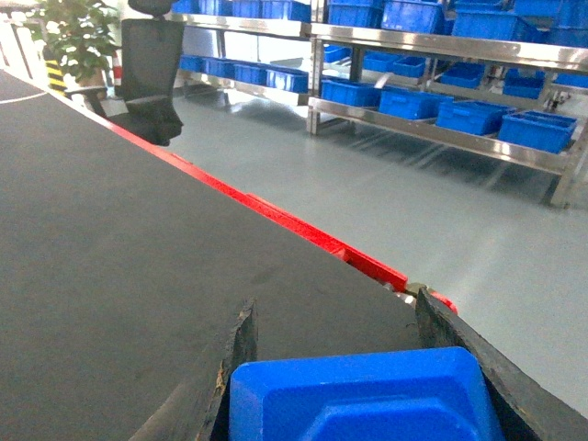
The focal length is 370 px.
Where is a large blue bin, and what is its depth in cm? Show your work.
Pixel: (425, 394)
Opposite edges: (231, 394), (488, 394)
Span in pixels = 488 - 231 = 257 px
Actual span ≈ 4.6 cm
Distance = focal length × actual span / span in pixels = 370 × 4.6 / 257 = 6.6 cm
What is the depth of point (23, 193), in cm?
66.2
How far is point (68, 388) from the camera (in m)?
0.337
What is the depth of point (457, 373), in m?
0.070
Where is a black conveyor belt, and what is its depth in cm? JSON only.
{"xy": [131, 264], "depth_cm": 49.8}
